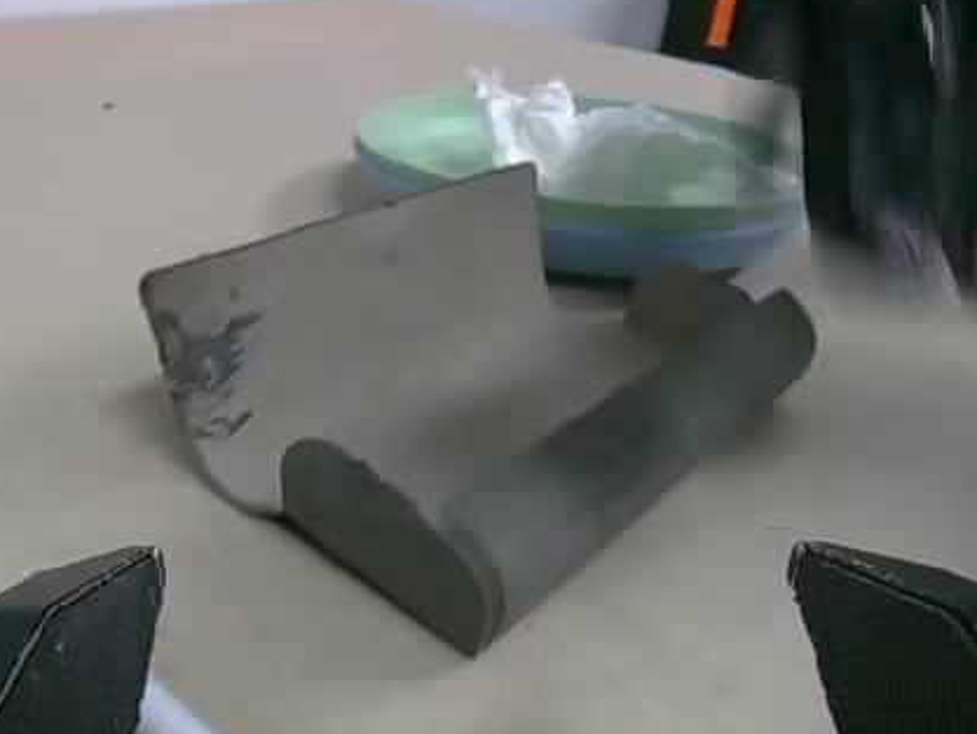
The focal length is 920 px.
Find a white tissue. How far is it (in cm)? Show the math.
Position in the image: (589, 153)
Edge pixels: (488, 119), (773, 196)
Size in pixels = √((773 − 488)² + (196 − 119)²) = 295 px
Actual size ≈ 12.0 cm
Depth = focal length × actual size / size in pixels = 920 × 12.0 / 295 = 37.4 cm
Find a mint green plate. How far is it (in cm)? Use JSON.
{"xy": [427, 139], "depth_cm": 42.6}
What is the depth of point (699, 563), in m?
0.21
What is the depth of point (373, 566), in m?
0.19
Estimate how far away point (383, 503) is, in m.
0.18
